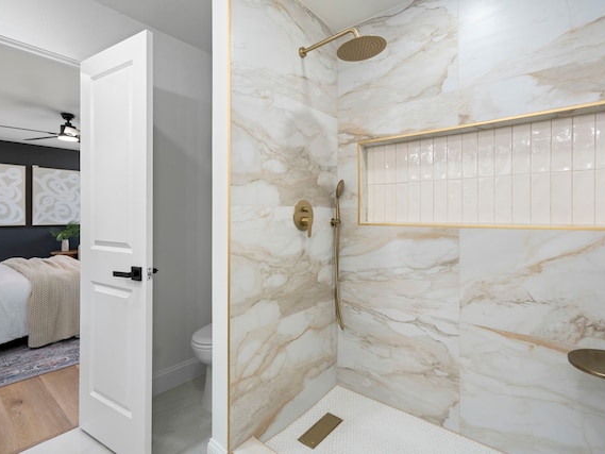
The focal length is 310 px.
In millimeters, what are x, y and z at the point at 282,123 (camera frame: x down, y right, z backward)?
(-554, -110, -1677)

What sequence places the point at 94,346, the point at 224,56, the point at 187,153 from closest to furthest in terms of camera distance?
the point at 224,56, the point at 94,346, the point at 187,153

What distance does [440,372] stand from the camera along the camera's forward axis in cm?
172

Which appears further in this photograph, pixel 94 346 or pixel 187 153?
pixel 187 153

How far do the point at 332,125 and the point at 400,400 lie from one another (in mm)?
1738

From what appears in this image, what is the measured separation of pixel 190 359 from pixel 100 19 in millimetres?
2347

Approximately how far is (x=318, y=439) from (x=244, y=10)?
2.18 metres

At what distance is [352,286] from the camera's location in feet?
6.73

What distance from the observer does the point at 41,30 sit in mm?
1607

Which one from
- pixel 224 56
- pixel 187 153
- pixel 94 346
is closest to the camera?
pixel 224 56

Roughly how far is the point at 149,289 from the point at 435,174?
1.63 m

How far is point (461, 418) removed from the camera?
5.44 ft

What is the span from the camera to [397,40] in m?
1.85

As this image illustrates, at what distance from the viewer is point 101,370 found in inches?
64.5

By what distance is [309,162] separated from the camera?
6.13 feet

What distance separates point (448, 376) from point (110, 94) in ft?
7.59

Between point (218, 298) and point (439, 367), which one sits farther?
point (439, 367)

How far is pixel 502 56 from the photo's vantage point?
5.05 feet

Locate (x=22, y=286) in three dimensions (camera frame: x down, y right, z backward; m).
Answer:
(0.57, -2.68, -2.92)

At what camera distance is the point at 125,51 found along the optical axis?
4.93 ft

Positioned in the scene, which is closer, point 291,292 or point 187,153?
point 291,292

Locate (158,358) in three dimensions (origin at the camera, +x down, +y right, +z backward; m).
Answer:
(0.93, -1.01, -2.17)

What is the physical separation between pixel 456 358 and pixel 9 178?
22.7 ft
